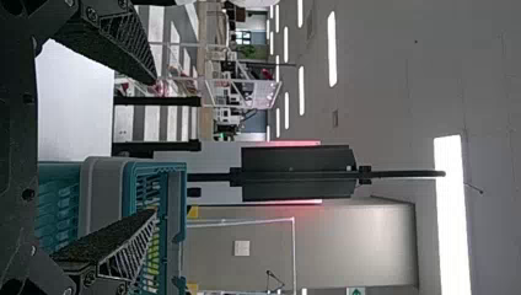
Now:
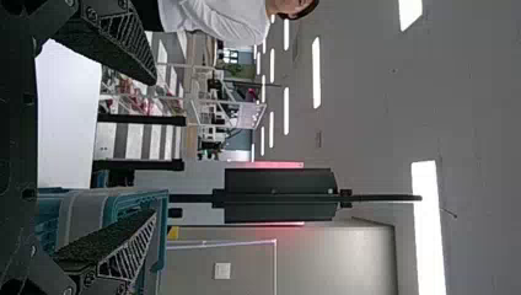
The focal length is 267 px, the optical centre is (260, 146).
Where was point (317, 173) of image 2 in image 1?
[335, 150]
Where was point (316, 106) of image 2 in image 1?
[332, 84]
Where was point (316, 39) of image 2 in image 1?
[331, 14]
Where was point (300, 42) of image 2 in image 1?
[314, 18]
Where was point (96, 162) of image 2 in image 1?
[116, 145]
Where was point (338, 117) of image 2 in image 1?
[356, 94]
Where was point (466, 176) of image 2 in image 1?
[494, 150]
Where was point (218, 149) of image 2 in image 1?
[233, 132]
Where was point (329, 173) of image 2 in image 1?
[348, 150]
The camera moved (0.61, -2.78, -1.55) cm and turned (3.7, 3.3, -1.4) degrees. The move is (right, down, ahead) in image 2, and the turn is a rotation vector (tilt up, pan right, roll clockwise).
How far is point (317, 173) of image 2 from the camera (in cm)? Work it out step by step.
In image 1: (335, 150)
Lens distortion: small
Without the rotation = (335, 150) rotated by (-3.7, -3.3, 1.4) degrees = (319, 169)
Shift in y = 169 - 173 = -4 px, too small to triangulate
Depth: about 172.0 cm
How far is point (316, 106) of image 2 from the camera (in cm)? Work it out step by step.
In image 1: (332, 84)
Lens distortion: small
Without the rotation = (332, 84) rotated by (-3.7, -3.3, 1.4) degrees = (316, 104)
Shift in y = 104 - 106 = -2 px, too small to triangulate
Depth: about 442.4 cm
